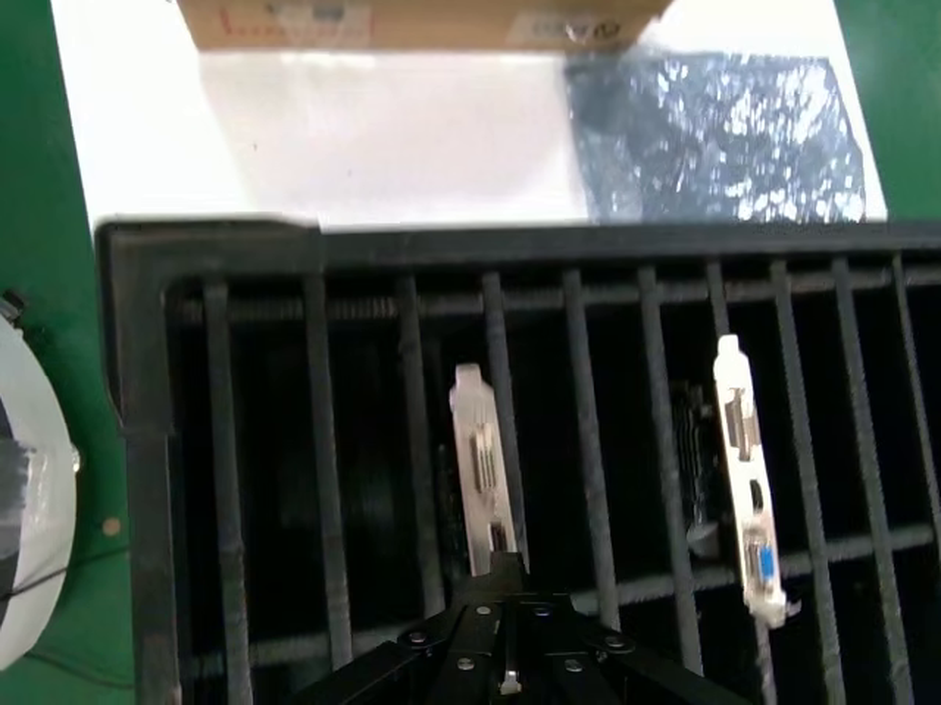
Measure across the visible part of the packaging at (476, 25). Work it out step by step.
Actual size ≈ 28.8 cm
Opposite edges: (188, 25), (646, 25)
Apparent size = 646 - 188 = 458 px
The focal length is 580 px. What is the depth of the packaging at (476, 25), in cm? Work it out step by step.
Distance from the camera = focal length × actual size / apparent size = 580 × 28.8 / 458 = 36.5 cm
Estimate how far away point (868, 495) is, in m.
0.289
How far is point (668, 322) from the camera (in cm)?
28.4
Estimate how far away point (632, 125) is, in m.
0.403
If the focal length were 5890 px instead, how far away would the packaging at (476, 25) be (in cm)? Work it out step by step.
Distance from the camera = focal length × actual size / apparent size = 5890 × 28.8 / 458 = 370.4 cm
